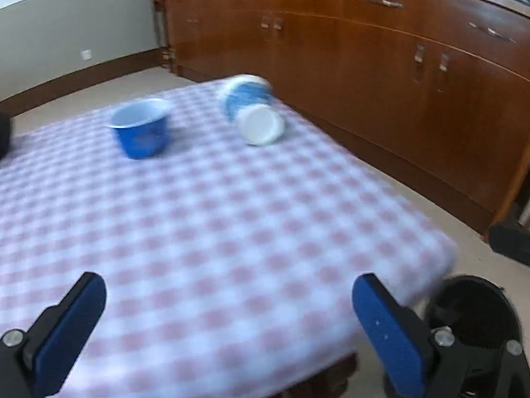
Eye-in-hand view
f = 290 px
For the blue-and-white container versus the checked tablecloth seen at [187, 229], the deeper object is the blue-and-white container.
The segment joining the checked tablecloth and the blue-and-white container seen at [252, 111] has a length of 15.9 cm.
